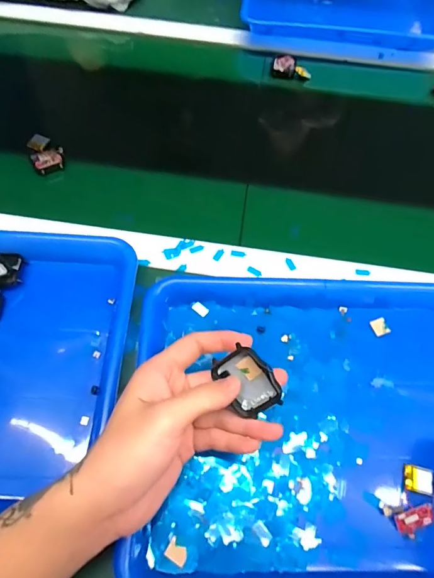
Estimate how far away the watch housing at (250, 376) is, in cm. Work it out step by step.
Endpoints: (236, 344), (272, 406)
Real size ≈ 4.9 cm
Size in the image = √((272 - 236)² + (406 - 344)²) = 72 px
Focal length ≈ 380 px
Distance = focal length · real size / size in the image = 380 · 4.9 / 72 = 25.9 cm
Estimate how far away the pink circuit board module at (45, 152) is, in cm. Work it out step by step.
Endpoints: (42, 135), (42, 175)
Real size ≈ 4.9 cm
Size in the image = 175 - 135 = 40 px
Distance = focal length · real size / size in the image = 380 · 4.9 / 40 = 46.6 cm
